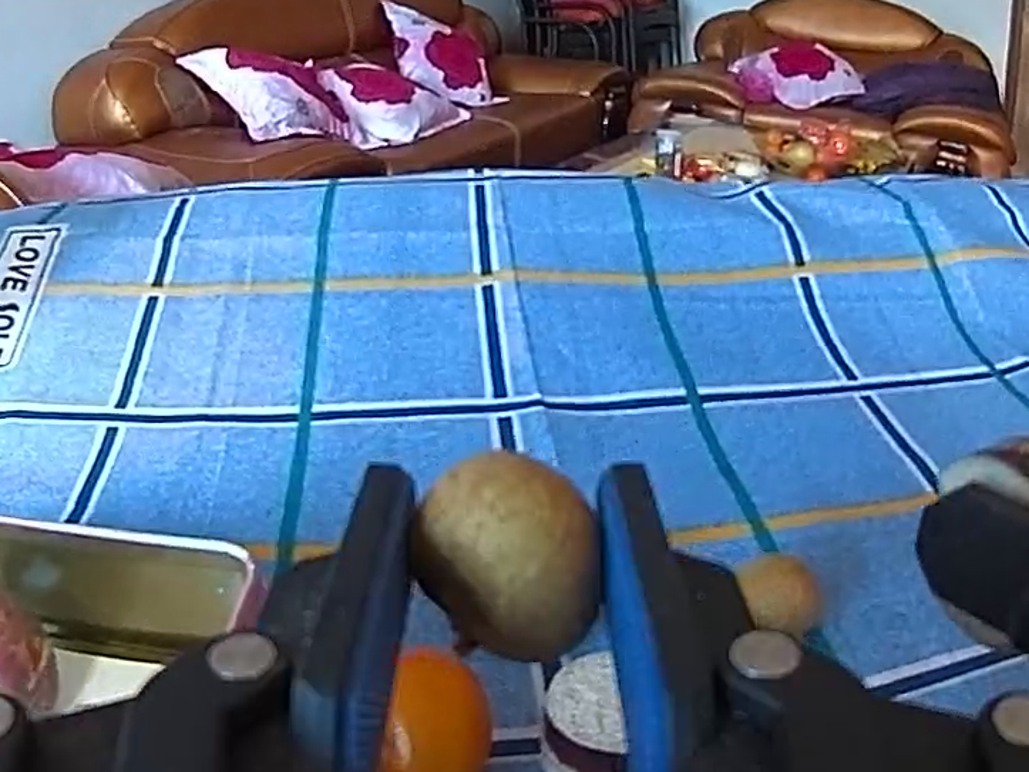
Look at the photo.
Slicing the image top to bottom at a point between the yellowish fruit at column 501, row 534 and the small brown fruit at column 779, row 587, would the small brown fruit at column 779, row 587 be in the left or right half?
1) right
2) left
1
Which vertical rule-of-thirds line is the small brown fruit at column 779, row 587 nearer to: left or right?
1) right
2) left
1
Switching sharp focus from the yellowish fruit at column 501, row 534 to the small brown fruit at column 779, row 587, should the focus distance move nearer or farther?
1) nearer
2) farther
2
